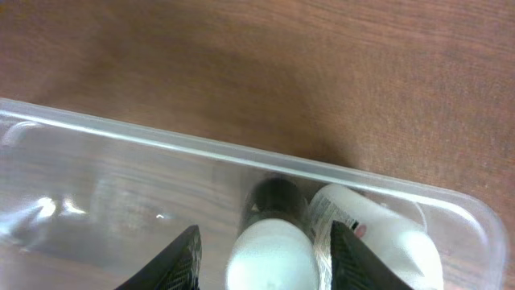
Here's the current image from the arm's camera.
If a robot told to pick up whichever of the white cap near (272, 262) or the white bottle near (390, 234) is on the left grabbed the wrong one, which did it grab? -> the white bottle
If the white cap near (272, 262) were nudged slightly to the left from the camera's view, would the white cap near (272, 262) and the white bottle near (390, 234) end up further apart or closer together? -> further apart
